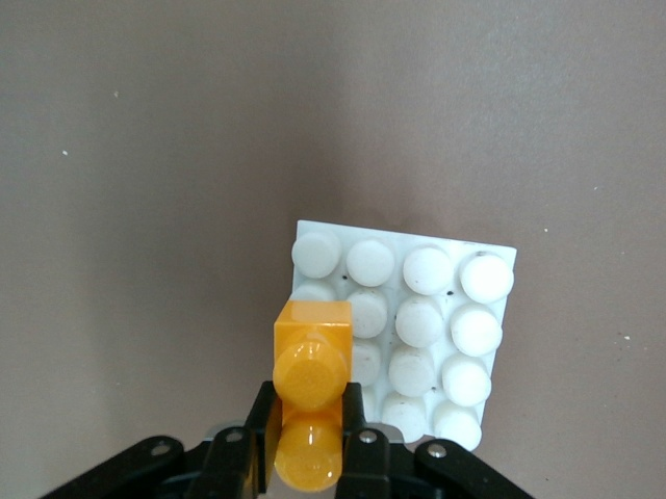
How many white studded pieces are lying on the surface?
Just one.

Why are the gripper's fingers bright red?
The gripper's fingers are actually black, not red.

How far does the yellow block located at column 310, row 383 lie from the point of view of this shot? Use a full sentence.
The camera is separated from the yellow block located at column 310, row 383 by 13.5 cm.

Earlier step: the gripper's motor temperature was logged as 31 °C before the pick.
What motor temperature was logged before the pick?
31 °C

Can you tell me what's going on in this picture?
A black gripper is holding a yellow-orange toy block with rounded studs. It is positioned over part of a white studded piece that rests on a plain brownish-grey surface. A few tiny pale specks are scattered on the surface.

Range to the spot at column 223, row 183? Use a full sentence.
Looking through the camera, the spot at column 223, row 183 is about 25.1 cm away.

